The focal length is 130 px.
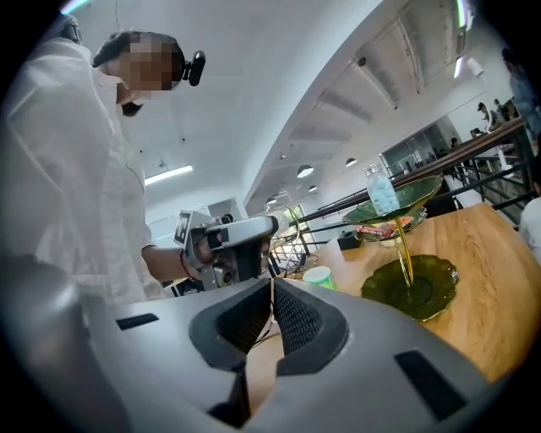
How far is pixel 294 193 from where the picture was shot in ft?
19.850

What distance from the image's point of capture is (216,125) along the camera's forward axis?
8.043 ft

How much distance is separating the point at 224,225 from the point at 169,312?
0.423 feet

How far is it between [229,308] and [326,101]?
428.6 centimetres

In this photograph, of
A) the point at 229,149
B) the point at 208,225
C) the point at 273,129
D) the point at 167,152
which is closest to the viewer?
the point at 208,225

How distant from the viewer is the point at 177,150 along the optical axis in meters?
2.575

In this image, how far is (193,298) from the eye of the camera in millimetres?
63

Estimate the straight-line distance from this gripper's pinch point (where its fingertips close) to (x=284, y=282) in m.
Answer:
0.021

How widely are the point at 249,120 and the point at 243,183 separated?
167.5cm

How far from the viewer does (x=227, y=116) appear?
7.648 ft

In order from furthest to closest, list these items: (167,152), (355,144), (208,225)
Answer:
(355,144), (167,152), (208,225)

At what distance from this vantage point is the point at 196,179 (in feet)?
11.056

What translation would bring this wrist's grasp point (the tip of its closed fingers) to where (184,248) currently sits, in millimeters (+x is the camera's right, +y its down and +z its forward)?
(-128, -2, 69)

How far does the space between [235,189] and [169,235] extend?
7.490 feet

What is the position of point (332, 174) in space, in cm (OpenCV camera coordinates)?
(289.6, -193.7, 553.1)

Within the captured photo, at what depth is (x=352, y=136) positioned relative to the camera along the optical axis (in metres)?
4.470

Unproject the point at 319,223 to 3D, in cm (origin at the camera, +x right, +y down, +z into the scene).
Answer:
(190.5, 31.0, 488.4)

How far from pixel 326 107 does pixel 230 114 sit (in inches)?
104.13

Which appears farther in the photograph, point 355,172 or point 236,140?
point 355,172

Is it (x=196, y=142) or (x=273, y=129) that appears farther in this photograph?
(x=196, y=142)

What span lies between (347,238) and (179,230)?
2.446 feet

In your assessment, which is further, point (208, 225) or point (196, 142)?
point (196, 142)

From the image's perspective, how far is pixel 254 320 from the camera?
2.99 inches

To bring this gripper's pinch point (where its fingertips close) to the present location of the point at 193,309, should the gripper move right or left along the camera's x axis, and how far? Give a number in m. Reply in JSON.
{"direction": "left", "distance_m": 0.033}

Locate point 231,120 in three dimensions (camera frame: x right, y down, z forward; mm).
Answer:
(-910, -2187, 2475)

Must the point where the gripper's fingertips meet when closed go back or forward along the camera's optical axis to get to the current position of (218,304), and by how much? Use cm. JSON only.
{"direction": "back", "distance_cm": 4.5}

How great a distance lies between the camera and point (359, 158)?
15.296 feet
